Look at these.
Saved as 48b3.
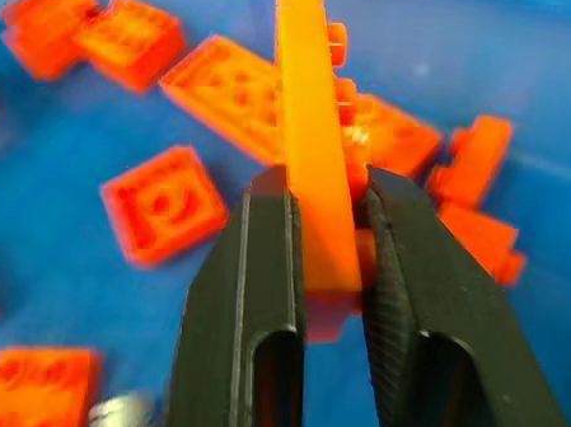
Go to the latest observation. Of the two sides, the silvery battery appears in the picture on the left.
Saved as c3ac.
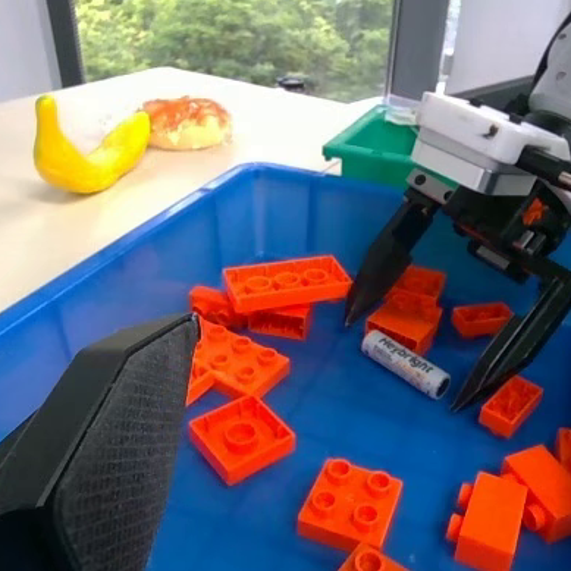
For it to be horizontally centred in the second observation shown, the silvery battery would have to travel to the left.
